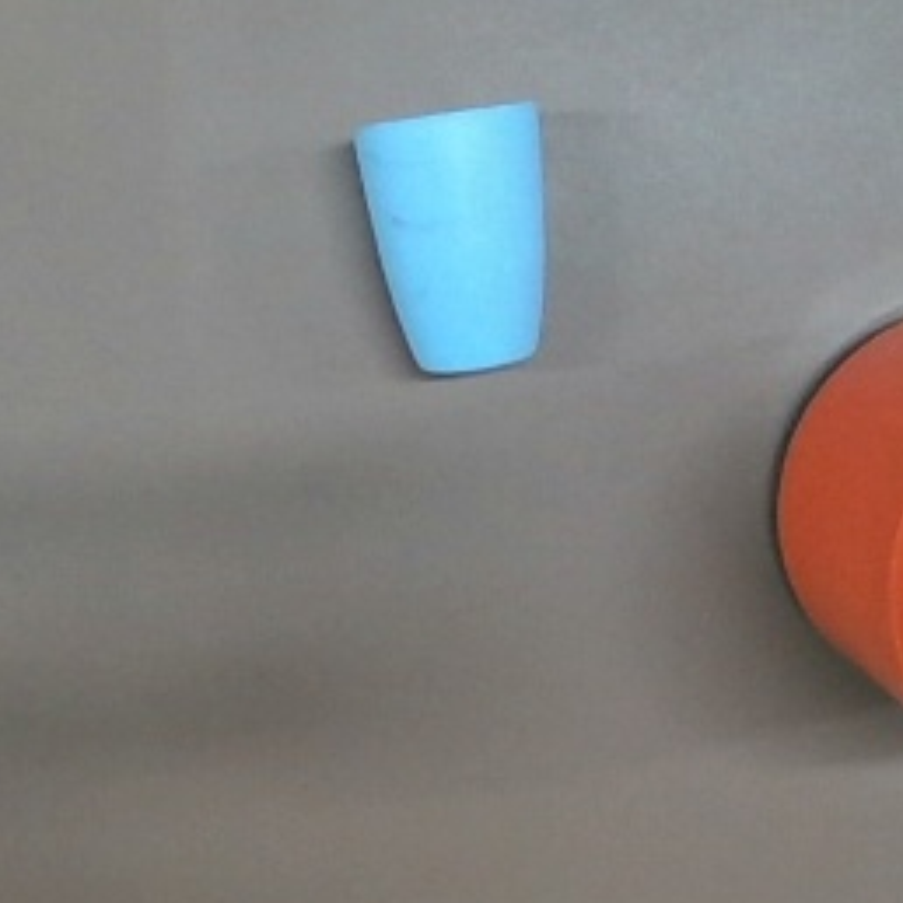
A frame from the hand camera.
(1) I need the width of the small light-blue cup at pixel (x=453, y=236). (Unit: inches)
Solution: 2.8 inches
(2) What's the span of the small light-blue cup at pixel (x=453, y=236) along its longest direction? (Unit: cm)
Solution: 11.0 centimetres
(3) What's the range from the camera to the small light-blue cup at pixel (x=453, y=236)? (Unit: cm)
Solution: 55.3 centimetres
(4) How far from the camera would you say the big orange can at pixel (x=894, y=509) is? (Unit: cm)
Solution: 48.5 centimetres
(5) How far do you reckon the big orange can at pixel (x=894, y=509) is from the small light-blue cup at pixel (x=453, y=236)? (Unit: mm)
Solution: 205 millimetres
